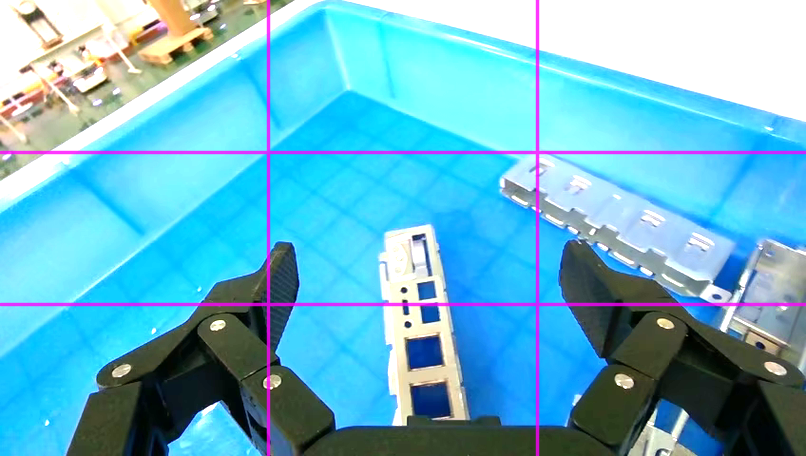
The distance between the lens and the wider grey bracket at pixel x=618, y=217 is 21 cm.
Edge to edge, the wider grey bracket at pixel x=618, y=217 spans 4 cm.
